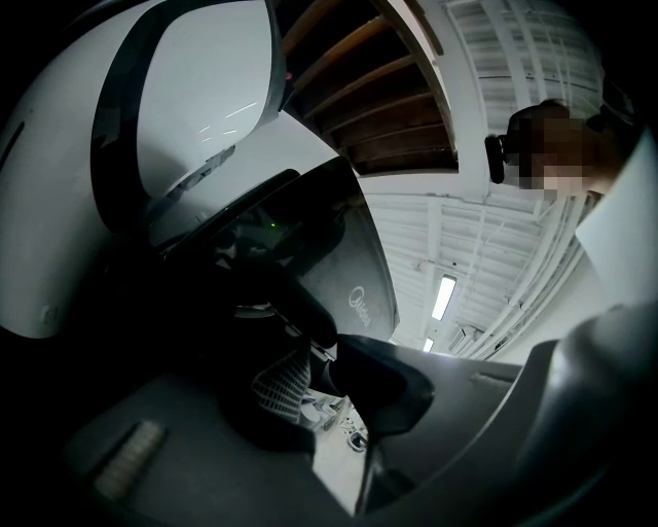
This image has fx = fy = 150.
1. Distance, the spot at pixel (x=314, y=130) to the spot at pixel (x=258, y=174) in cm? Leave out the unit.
78
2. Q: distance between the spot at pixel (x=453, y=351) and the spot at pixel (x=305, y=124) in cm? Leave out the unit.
529
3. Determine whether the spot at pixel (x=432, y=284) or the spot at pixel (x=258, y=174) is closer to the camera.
spot at pixel (x=258, y=174)
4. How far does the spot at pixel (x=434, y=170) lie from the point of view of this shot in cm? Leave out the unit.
121
